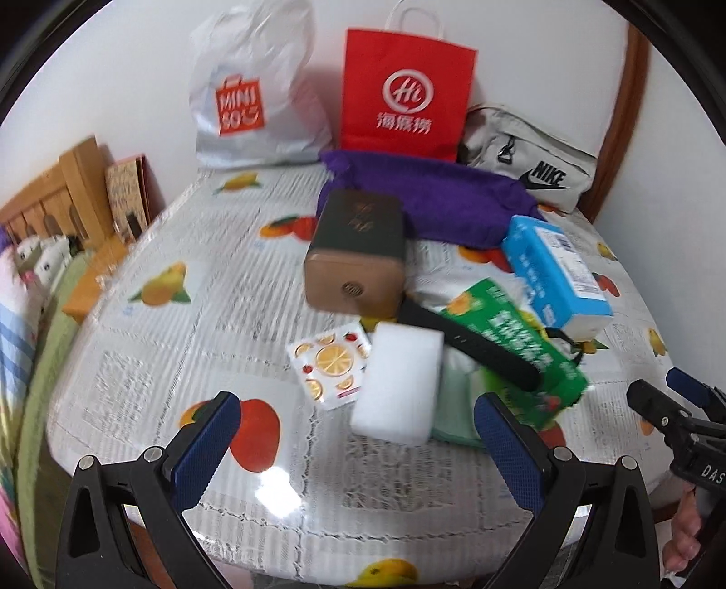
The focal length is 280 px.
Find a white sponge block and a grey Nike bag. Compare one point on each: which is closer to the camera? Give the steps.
White sponge block: at (397, 397), depth ~ 17.0 cm
Grey Nike bag: at (556, 172), depth ~ 42.0 cm
Compare the depths: 17.0 < 42.0
Closer: white sponge block
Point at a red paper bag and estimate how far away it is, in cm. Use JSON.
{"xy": [407, 86], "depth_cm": 35.7}
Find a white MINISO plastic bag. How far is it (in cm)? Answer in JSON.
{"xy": [255, 111], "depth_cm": 32.7}
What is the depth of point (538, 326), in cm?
21.6
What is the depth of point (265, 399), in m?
0.19
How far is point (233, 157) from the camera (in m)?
0.41
